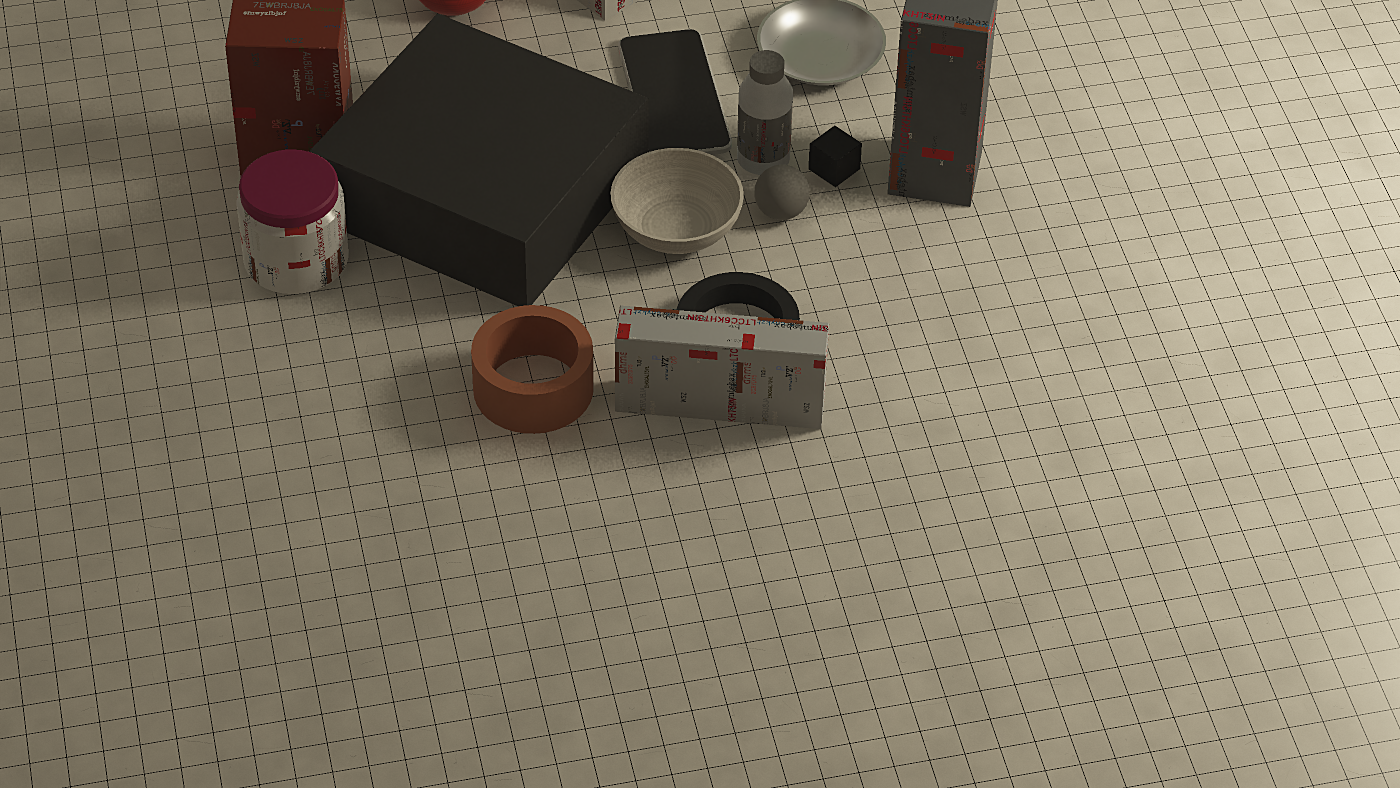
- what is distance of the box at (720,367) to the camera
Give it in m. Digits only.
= 2.81
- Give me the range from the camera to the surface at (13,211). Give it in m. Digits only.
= 3.01
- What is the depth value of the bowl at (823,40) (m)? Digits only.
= 3.17
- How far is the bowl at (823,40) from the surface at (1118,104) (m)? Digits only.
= 0.27
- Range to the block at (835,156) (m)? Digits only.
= 3.03
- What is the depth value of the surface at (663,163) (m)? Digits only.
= 3.02
